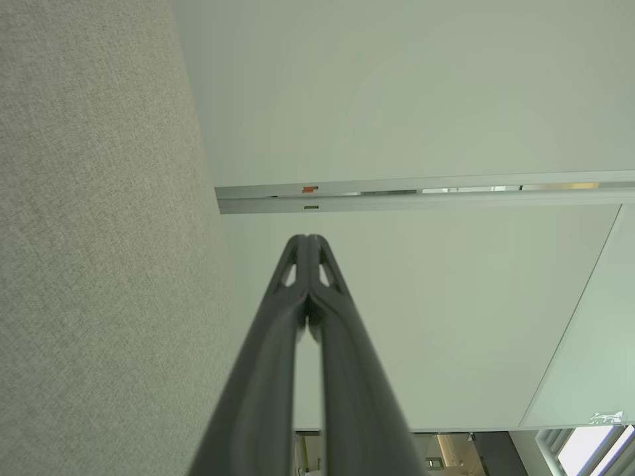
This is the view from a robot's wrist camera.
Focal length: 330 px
Question: whether the point at column 235, row 224 is farther from the viewer than the point at column 88, row 406
(Y/N)
Answer: Y

Question: whether the point at column 483, row 90 is farther from the viewer than the point at column 473, row 319
(Y/N)
Answer: N

Question: whether the point at column 6, row 412 is farther from the viewer than the point at column 135, row 28
(Y/N)
Answer: N

Question: How far away from the viewer does the point at column 167, row 297 sit? Reply in plain English.
Answer: Roughly 28.3 cm.

Question: Distance, the point at column 6, row 412 to the point at column 88, row 406? Reply in plain English.
Answer: Straight line: 5.5 cm.

Question: Estimate how far the point at column 135, row 28 lies from the point at column 473, row 319 in the physical scene. Reply in plain English.
Answer: Just about 101.6 cm.

